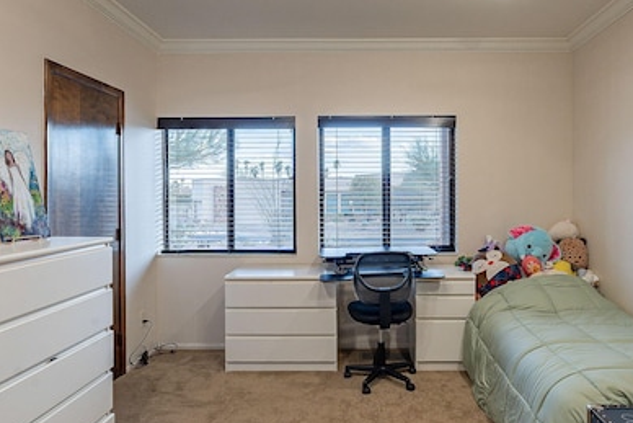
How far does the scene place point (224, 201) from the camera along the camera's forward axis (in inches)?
157

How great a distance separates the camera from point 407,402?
2879 millimetres

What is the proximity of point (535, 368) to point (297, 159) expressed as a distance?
98.7 inches

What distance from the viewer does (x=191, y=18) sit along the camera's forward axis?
3.30 metres

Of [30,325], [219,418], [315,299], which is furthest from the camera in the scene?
[315,299]

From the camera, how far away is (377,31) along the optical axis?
3422 mm

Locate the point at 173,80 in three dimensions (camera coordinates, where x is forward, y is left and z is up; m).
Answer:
(3.91, 1.24, 1.18)

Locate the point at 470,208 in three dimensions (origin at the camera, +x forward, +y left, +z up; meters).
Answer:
(3.68, -1.40, 0.04)

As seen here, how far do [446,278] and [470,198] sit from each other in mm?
853

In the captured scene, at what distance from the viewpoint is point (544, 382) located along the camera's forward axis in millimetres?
1957

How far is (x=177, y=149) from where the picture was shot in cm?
401

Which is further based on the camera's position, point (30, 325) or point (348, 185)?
point (348, 185)

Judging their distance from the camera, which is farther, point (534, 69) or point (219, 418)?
point (534, 69)

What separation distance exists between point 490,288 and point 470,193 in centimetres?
85

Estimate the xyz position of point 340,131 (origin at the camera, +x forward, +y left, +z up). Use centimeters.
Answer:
(382, -24, 74)

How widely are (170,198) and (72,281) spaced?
81.7 inches

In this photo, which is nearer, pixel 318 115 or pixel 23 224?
pixel 23 224

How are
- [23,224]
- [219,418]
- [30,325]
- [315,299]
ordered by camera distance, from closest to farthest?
[30,325] < [23,224] < [219,418] < [315,299]

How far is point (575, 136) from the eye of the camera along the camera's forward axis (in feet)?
11.5

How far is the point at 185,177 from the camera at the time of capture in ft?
13.2

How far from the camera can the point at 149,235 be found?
3855 millimetres

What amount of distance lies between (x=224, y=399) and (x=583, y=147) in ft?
11.3

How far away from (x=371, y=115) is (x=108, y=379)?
106 inches
